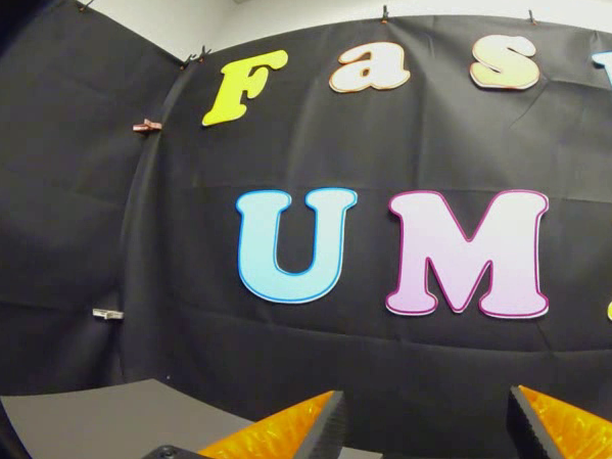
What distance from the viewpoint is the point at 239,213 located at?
1065 millimetres

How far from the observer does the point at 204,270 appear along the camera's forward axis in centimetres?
110.8

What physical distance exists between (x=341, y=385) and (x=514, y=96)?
37.95 inches

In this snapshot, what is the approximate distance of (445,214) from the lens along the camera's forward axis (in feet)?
2.264

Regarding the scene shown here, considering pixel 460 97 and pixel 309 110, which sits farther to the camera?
pixel 309 110

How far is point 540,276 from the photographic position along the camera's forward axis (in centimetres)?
56.7

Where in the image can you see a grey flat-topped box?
[102, 433]

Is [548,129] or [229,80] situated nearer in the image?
[548,129]

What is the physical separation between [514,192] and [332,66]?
2.556 feet

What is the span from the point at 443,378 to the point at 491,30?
117.1 centimetres

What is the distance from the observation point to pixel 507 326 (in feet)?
1.924

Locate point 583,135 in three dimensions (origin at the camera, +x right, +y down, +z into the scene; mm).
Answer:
(633, -291, 572)

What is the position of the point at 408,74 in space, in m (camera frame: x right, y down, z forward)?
(0.251, -0.525, 0.849)

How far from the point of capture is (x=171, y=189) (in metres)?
1.326

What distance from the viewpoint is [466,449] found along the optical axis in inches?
22.25

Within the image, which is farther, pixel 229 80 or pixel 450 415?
pixel 229 80

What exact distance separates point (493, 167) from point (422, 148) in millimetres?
182

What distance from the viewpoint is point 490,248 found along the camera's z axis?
624 mm
